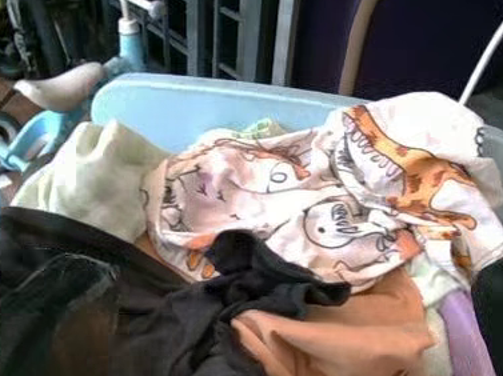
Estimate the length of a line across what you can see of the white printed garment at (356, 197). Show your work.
Physical size ≈ 26.2 cm
Endpoints: (148, 220), (499, 182)
Apparent size = √((499 - 148)² + (220 - 182)²) = 353 px
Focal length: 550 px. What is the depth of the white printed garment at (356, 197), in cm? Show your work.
Distance from the camera = focal length × physical size / apparent size = 550 × 26.2 / 353 = 40.8 cm
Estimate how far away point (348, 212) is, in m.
0.404
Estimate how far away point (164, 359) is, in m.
0.317
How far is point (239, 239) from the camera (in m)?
0.340
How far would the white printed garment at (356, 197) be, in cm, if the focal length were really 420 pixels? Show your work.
Distance from the camera = focal length × physical size / apparent size = 420 × 26.2 / 353 = 31.2 cm
